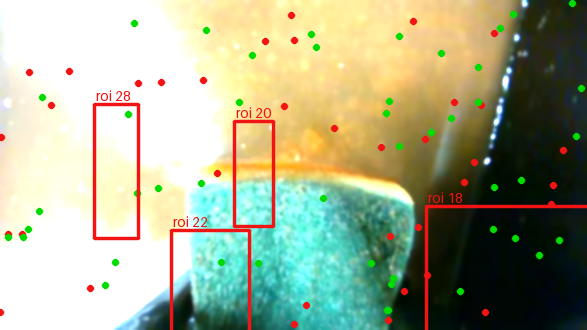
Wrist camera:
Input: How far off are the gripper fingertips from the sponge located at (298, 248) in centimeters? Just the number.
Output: 3.2
